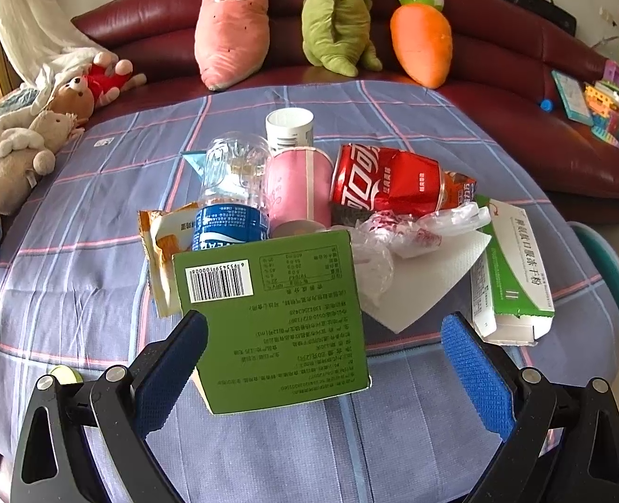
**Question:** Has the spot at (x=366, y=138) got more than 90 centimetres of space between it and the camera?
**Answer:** No.

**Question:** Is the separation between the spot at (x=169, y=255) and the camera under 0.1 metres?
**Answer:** No.

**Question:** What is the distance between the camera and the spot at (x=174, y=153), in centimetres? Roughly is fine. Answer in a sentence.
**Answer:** The distance from the camera to the spot at (x=174, y=153) is 40 centimetres.

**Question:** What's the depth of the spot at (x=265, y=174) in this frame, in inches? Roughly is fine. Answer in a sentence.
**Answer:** The z-distance from the camera to the spot at (x=265, y=174) is 11 inches.

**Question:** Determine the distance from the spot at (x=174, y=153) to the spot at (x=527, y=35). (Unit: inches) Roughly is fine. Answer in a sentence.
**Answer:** The actual distance between the spot at (x=174, y=153) and the spot at (x=527, y=35) is close to 60 inches.

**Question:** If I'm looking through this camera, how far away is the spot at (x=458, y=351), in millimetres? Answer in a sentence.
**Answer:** The spot at (x=458, y=351) lies at roughly 92 millimetres from the camera.

